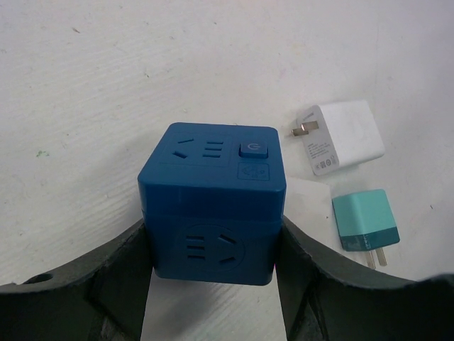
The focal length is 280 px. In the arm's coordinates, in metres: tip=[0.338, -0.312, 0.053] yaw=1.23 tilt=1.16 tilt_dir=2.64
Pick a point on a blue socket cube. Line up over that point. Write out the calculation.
Blue socket cube: at (211, 179)
Going straight down, the gripper lands at: (216, 218)
Offset right in the picture ≈ -0.015 m
Offset up in the picture ≈ 0.010 m
Picture right, in the arm's axes = (cos(yaw), sin(yaw)) = (cos(1.23), sin(1.23)) = (0.334, 0.942)
Picture up, in the arm's axes = (-sin(yaw), cos(yaw)) = (-0.942, 0.334)
Move = offset right × picture right + offset up × picture up = -0.015 × (0.334, 0.942) + 0.010 × (-0.942, 0.334) = (-0.014, -0.011) m
Goal = tip + move = (0.338, -0.312) + (-0.014, -0.011) = (0.324, -0.323) m
Distance to move = √((-0.014)² + (-0.011)²) = 0.018 m
Already lined up (within 0.02 m)? 0.018 < 0.02, so yes
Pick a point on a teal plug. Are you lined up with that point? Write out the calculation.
Teal plug: at (364, 218)
Going straight down, the gripper lands at: (216, 218)
Offset right in the picture ≈ 0.125 m
Offset up in the picture ≈ 0.007 m
Picture right, in the arm's axes = (cos(yaw), sin(yaw)) = (cos(1.23), sin(1.23)) = (0.334, 0.942)
Picture up, in the arm's axes = (-sin(yaw), cos(yaw)) = (-0.942, 0.334)
Move = offset right × picture right + offset up × picture up = 0.125 × (0.334, 0.942) + 0.007 × (-0.942, 0.334) = (0.035, 0.120) m
Goal = tip + move = (0.338, -0.312) + (0.035, 0.120) = (0.373, -0.192) m
Distance to move = √(0.035² + 0.120²) = 0.125 m
Lined up (within 0.02 m)? 0.125 ≥ 0.02, so no
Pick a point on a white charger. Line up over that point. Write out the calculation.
White charger: at (339, 133)
Going straight down, the gripper lands at: (216, 218)
Offset right in the picture ≈ 0.103 m
Offset up in the picture ≈ 0.072 m
Picture right, in the arm's axes = (cos(yaw), sin(yaw)) = (cos(1.23), sin(1.23)) = (0.334, 0.942)
Picture up, in the arm's axes = (-sin(yaw), cos(yaw)) = (-0.942, 0.334)
Move = offset right × picture right + offset up × picture up = 0.103 × (0.334, 0.942) + 0.072 × (-0.942, 0.334) = (-0.033, 0.121) m
Goal = tip + move = (0.338, -0.312) + (-0.033, 0.121) = (0.305, -0.191) m
Distance to move = √((-0.033)² + 0.121²) = 0.125 m
Already lined up (within 0.02 m)? 0.125 ≥ 0.02, so no
